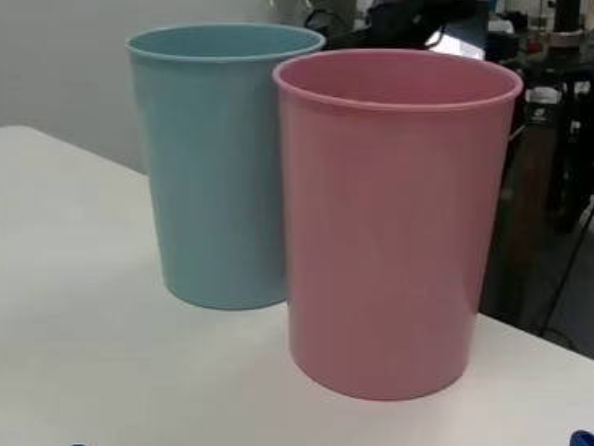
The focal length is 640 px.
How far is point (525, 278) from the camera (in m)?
0.835
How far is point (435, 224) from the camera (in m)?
0.397
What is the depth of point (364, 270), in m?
0.416
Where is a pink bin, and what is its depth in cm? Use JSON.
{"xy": [390, 192], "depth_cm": 38.4}
